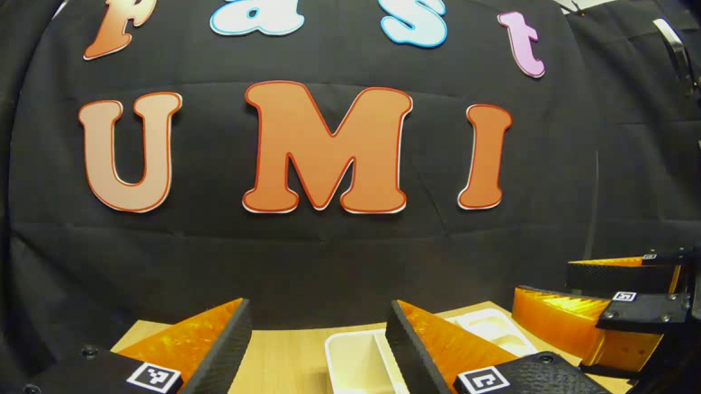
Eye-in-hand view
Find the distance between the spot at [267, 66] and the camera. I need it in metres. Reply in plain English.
The distance from the camera to the spot at [267, 66] is 0.551 m.
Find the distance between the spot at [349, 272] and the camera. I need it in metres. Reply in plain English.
The distance from the camera to the spot at [349, 272] is 0.690 m.
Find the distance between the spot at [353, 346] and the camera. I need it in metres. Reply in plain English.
The distance from the camera to the spot at [353, 346] is 0.446 m.
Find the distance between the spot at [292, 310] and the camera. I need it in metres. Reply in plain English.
The distance from the camera to the spot at [292, 310] is 0.695 m.
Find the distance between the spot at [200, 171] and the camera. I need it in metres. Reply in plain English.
The distance from the camera to the spot at [200, 171] is 0.564 m.
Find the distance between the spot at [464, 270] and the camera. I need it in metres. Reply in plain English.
The distance from the camera to the spot at [464, 270] is 0.737 m.
